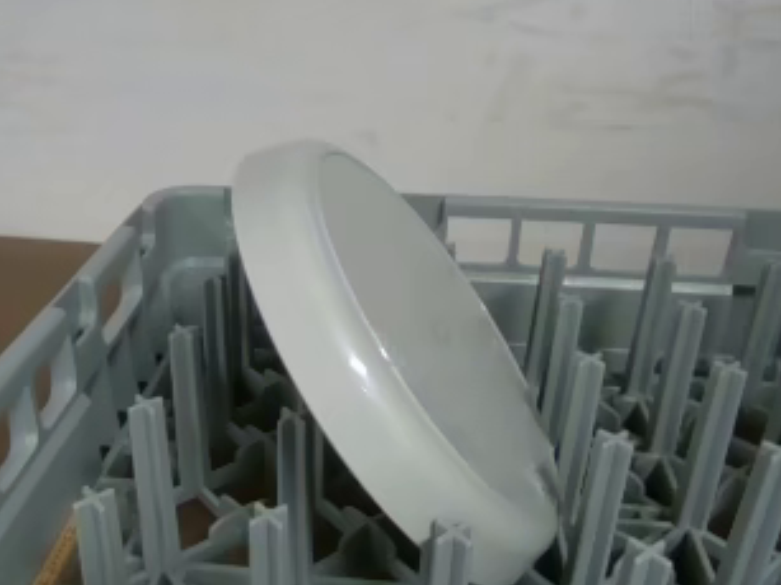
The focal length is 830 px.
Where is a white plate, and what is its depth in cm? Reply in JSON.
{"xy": [393, 349], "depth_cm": 24.3}
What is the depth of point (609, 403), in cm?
43.7
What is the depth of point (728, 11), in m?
0.51
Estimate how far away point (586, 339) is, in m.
0.47
